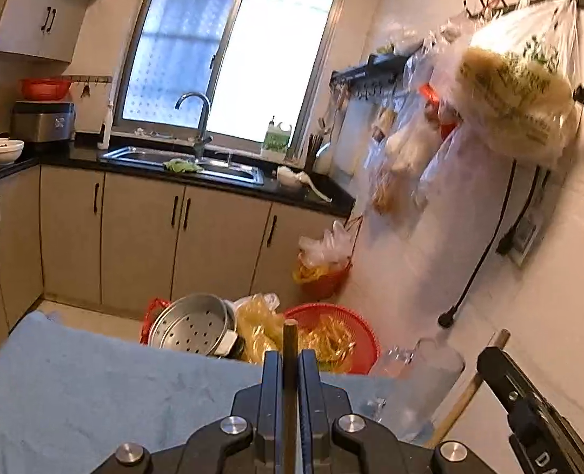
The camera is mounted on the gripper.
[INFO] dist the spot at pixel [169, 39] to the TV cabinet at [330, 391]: Not in this picture
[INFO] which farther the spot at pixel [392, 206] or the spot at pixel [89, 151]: The spot at pixel [89, 151]
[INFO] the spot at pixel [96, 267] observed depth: 1.390 metres
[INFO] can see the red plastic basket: YES
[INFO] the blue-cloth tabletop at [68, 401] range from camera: 0.316 metres
